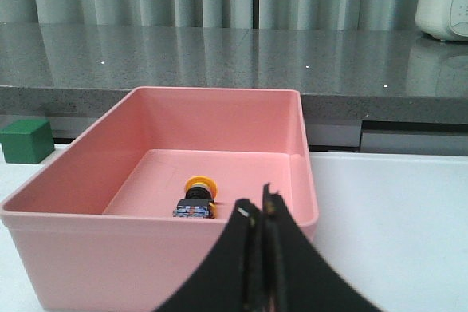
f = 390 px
**Question:** So how far away from us is the button @ (197, 199) in this picture in millimeters?
**Answer:** 423 millimetres from the camera.

**Question:** how much left or right till im lined up with the button @ (197, 199)
Measure in millimeters.
**Answer:** Around 65 millimetres left.

